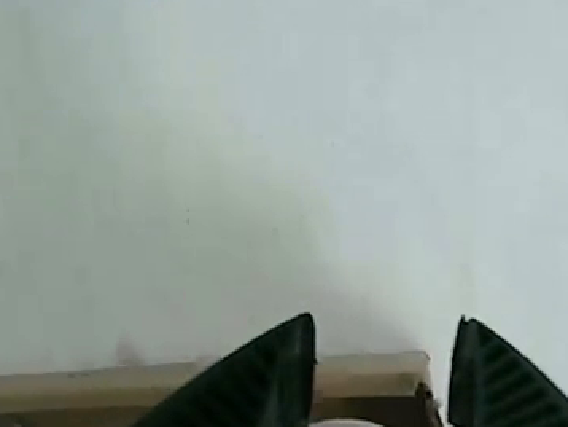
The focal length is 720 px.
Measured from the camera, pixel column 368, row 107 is 21.2 centimeters away.
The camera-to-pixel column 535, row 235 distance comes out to 19.6 centimeters.
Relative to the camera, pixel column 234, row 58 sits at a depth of 22.4 centimeters.
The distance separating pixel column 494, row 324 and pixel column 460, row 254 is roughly 2.2 centimeters.
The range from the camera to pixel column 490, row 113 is 20.3 centimeters.
